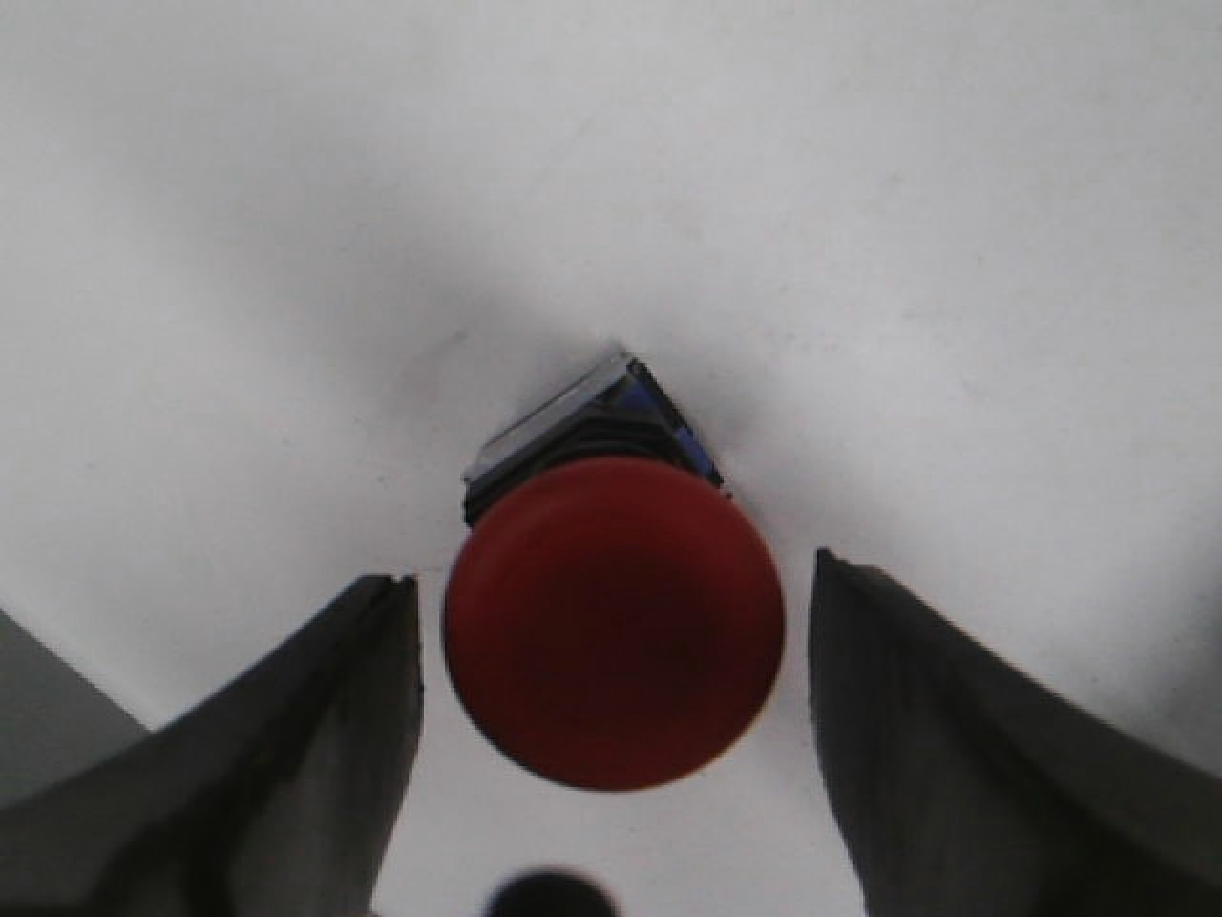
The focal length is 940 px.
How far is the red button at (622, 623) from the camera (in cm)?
10.3
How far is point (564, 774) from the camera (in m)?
0.105
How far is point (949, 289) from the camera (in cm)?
17.4
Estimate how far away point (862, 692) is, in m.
0.104
